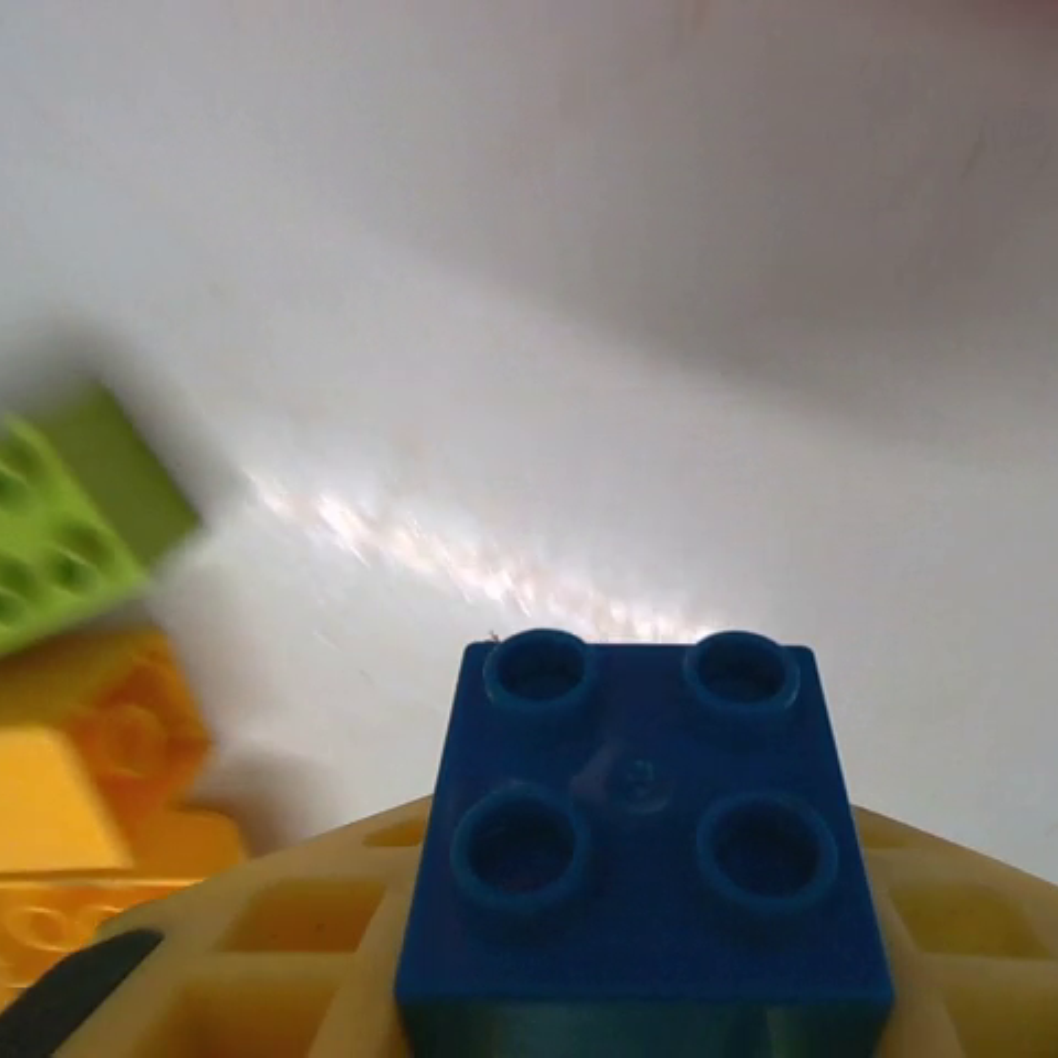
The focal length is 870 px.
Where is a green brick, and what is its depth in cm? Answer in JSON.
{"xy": [49, 519], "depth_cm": 13.5}
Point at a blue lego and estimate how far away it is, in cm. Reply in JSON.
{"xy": [642, 876], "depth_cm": 5.7}
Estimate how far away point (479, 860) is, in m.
0.061
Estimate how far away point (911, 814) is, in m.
0.172
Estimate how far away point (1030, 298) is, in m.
0.127
